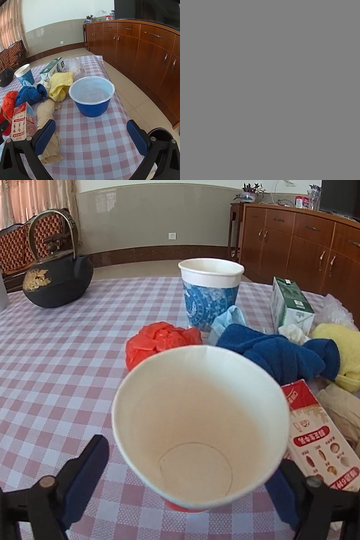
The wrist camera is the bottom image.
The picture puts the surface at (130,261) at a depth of 2319 millimeters.
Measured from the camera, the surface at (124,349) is 241 millimeters away.
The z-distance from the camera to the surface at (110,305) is 341 millimeters.
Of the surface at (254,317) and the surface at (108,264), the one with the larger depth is the surface at (108,264).
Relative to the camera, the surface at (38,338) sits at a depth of 268 millimeters.
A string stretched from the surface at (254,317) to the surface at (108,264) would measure 2451 millimeters.
